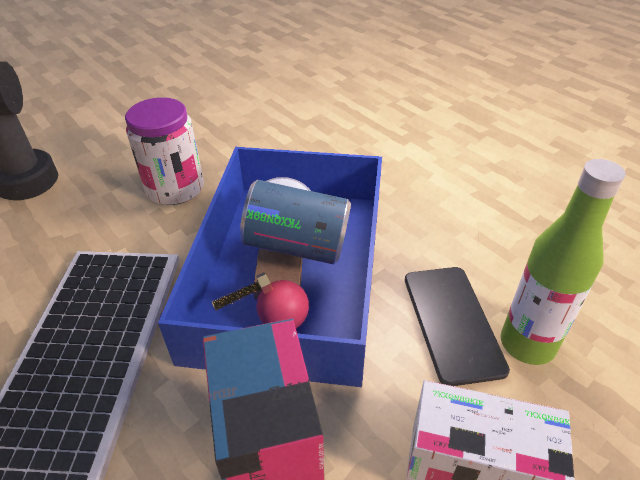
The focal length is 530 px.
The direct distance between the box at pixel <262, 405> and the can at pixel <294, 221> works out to 25 centimeters.
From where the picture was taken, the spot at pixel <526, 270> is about 51 centimeters away.
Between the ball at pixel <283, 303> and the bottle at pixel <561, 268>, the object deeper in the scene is the ball.
